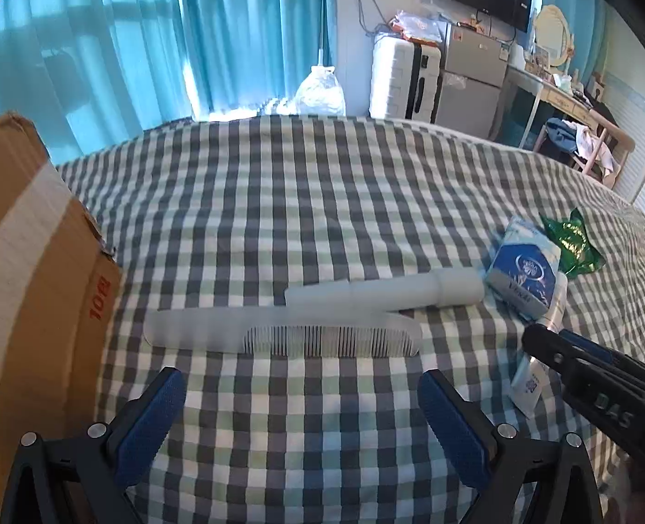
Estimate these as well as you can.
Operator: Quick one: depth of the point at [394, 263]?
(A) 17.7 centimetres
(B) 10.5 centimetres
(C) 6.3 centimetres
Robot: (A)
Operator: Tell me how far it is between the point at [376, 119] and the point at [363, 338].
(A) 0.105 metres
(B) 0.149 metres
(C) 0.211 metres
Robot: (C)
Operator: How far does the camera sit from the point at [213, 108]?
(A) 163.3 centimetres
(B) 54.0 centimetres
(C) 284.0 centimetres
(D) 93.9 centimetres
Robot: (A)
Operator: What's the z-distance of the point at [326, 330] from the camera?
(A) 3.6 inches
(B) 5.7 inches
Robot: (B)
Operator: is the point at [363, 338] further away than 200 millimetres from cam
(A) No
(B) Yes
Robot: (A)
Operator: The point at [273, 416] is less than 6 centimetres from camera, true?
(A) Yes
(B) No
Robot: (B)
